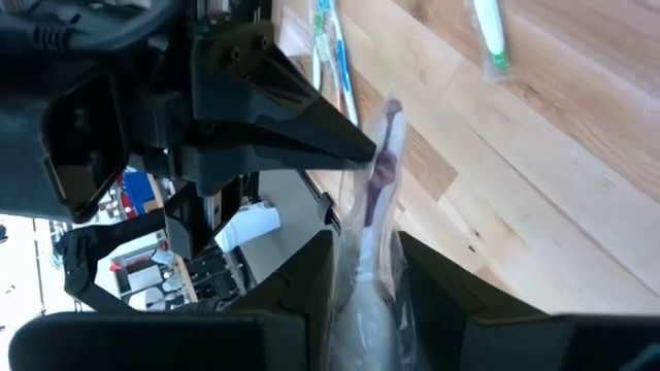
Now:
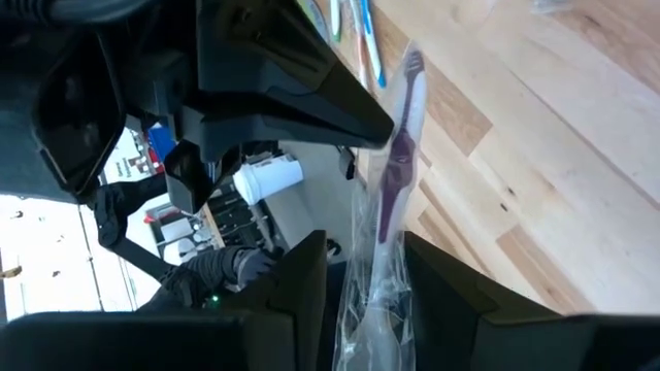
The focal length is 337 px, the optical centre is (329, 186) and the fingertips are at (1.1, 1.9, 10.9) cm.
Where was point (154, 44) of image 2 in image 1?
[156, 86]
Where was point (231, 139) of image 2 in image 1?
[226, 171]
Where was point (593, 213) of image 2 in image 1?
[548, 253]
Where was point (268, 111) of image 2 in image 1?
[259, 142]
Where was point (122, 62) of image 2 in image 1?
[128, 101]
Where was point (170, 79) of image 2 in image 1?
[170, 115]
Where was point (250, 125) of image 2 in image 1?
[242, 155]
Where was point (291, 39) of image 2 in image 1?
[277, 81]
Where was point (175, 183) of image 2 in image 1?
[174, 224]
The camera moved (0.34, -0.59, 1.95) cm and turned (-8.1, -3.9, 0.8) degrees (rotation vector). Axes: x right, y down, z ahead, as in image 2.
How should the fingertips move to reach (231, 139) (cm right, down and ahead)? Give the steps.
In image 1: (226, 171)
Lens distortion: small
With the camera's turn undone = (226, 171) rotated by (8.1, 3.9, -0.8) degrees = (249, 125)
Disparity in x = 249 - 231 = 18 px
Pixels from centre = 249 - 329 = -80 px
Depth = (focal length × move right - pixels from centre × move ahead) / disparity = (337 × 0.34 - (-80) × 1.95) / 18 = (114.58 - (-156)) / 18 = 270.58 / 18 = 15.0 cm
Right of the camera = (x - centre x) × depth / focal length = (231 - 329) × 15.0 / 337 = -4.4 cm
Down from the camera = (y - centre y) × depth / focal length = (139 - 186) × 15.0 / 337 = -2.1 cm
From the fingertips = (right, down, depth) - fingertips = (-4.4, -2.1, 15.0) - (1.1, 1.9, 10.9) = (-5.5, -4.0, 4.1) cm
Between the fingers? no
